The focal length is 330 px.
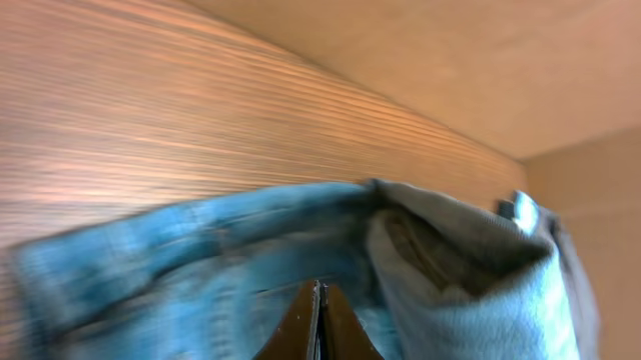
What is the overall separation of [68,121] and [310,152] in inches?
7.67

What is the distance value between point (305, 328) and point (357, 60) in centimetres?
34.3

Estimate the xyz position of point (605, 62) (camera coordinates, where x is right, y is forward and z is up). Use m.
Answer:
(0.375, 0.425, 0.156)

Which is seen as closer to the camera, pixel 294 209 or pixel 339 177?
pixel 294 209

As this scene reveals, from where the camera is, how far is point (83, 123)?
0.194 m

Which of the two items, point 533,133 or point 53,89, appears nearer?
point 53,89

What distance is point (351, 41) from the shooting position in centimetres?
33.1

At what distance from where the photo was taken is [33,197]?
172 mm

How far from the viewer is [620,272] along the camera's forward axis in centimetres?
72.8

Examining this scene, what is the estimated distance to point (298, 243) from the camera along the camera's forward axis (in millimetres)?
281

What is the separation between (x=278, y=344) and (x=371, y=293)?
27.9cm

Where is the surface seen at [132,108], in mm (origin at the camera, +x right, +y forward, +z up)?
(-126, 216, 48)

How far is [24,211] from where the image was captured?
6.64 inches

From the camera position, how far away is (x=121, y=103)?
212 millimetres

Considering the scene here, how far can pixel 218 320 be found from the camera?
0.216m

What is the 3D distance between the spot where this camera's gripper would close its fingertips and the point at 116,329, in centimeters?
14.3

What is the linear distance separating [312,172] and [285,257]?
9.3 cm

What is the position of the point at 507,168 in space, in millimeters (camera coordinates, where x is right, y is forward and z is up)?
(455, 793, 30)

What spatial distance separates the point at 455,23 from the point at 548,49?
0.491ft

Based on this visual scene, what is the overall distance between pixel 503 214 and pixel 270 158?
60.9cm

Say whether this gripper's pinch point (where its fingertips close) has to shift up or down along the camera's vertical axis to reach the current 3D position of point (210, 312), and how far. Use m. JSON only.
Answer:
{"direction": "down", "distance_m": 0.053}

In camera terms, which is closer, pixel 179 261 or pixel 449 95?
pixel 179 261

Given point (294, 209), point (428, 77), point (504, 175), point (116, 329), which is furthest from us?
point (504, 175)

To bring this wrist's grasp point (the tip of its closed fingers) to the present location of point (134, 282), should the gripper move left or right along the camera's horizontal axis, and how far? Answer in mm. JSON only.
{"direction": "left", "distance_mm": 109}

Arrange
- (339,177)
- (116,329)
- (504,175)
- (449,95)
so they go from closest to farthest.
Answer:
(116,329)
(339,177)
(449,95)
(504,175)

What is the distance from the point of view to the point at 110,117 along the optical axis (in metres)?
0.205

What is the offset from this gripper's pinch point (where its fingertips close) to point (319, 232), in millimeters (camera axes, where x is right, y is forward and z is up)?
(-1, 205, -14)
